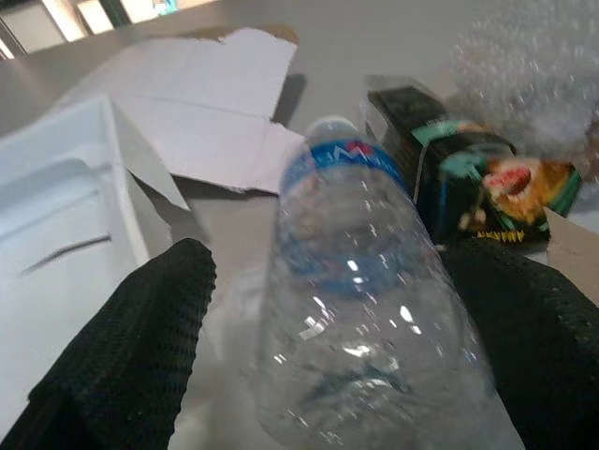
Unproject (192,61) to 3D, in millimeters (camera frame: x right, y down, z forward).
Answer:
(-69, -104, 243)

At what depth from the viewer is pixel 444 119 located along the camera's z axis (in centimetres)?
14.8

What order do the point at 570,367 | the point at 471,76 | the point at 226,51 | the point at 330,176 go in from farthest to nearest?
1. the point at 226,51
2. the point at 471,76
3. the point at 330,176
4. the point at 570,367

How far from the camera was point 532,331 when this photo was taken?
0.067 meters

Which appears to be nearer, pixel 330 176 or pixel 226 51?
pixel 330 176

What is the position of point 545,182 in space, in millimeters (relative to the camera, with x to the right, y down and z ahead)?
(78, -13, 119)

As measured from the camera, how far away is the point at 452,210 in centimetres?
11.8

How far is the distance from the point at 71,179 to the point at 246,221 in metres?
0.084

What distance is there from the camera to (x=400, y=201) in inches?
4.16

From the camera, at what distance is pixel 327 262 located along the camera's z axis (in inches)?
3.62

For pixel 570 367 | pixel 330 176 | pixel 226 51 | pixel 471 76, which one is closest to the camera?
pixel 570 367

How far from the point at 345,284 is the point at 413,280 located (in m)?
0.015

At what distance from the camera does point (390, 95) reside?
0.567ft

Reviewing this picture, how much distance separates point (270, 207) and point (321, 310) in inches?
4.28

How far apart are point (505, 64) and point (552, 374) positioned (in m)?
0.122

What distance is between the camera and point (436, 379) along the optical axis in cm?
7.5

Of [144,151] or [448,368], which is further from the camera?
[144,151]

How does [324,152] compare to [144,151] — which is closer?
[324,152]

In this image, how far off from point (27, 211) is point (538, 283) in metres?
0.205

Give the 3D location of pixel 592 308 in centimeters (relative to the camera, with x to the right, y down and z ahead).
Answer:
(4.9, 1.4, 6.3)

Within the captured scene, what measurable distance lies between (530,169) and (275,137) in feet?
0.421

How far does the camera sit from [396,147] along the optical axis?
15.4cm

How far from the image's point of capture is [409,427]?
0.250 feet
